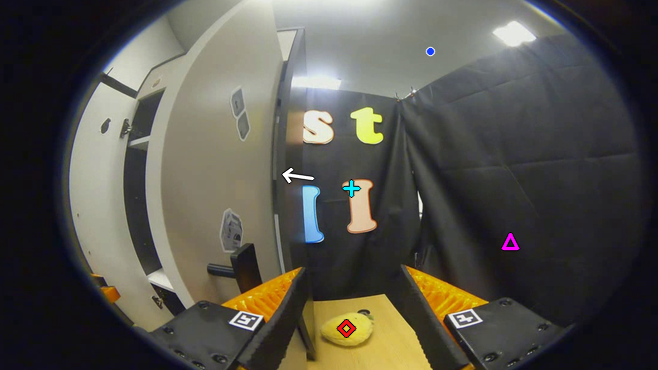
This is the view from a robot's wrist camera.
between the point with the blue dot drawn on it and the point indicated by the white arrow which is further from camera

point with the blue dot drawn on it

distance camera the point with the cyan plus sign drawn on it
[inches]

37.8

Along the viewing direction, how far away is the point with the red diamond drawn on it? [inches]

18.1

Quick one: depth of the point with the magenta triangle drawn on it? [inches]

16.2

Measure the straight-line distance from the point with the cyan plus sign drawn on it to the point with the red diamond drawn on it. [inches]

28.2

